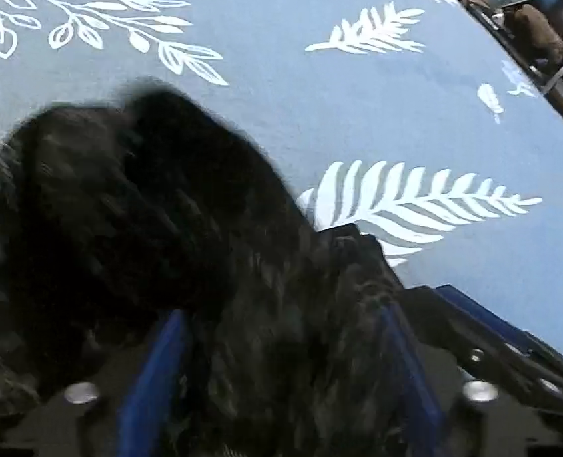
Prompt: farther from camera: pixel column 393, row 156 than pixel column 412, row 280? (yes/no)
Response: Yes.

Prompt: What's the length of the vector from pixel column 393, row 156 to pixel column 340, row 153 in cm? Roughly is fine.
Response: 5

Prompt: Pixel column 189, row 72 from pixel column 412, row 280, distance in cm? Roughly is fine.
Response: 22

